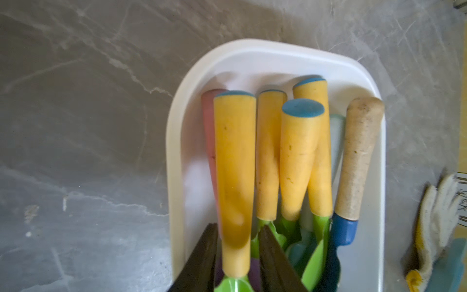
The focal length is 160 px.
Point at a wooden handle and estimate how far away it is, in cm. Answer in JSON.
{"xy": [365, 110], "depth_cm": 11.6}
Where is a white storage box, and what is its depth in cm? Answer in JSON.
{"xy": [247, 65], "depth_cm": 9.4}
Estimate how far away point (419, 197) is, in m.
0.30
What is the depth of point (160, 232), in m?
0.13
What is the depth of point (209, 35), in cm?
13.9
